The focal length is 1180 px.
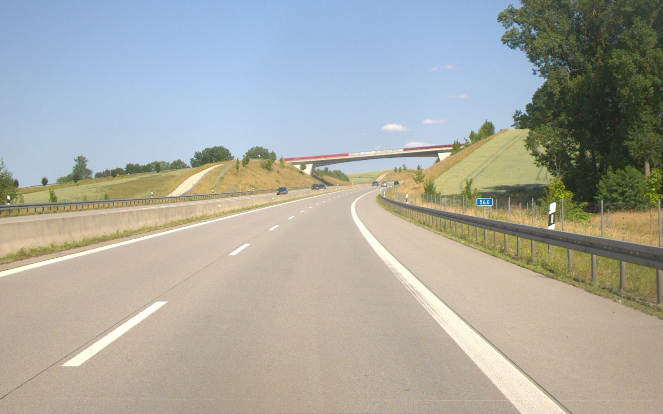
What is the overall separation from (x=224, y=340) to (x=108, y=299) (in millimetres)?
4901

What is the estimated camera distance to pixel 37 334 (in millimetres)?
12445

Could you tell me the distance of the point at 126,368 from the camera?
33.1 ft

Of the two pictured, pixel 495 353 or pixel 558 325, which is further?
pixel 558 325

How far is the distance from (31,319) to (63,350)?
2641 mm

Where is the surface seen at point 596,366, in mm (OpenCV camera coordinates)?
(2351, 1431, 10413)

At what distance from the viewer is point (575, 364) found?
10.4m

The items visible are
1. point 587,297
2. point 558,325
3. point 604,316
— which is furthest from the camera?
point 587,297

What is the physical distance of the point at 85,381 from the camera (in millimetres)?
9474

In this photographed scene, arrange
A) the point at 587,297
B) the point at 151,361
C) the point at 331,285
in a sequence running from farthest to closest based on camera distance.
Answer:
the point at 331,285 → the point at 587,297 → the point at 151,361

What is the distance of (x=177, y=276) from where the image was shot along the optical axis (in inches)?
826

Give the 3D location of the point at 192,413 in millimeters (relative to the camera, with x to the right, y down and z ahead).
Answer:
(-940, 1432, 8108)

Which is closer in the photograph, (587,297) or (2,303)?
(2,303)

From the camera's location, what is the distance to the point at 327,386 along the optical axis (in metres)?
9.28

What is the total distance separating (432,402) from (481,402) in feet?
1.22

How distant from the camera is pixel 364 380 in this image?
31.3 feet

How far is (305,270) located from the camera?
22.5 meters

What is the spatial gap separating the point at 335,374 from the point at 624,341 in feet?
12.4

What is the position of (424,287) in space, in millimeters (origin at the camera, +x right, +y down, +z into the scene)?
(1505, 1337, 18716)

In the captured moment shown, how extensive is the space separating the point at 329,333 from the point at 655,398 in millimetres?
4561

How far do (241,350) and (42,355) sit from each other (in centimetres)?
185

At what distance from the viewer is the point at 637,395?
29.2ft

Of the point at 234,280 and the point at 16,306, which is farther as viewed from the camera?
the point at 234,280
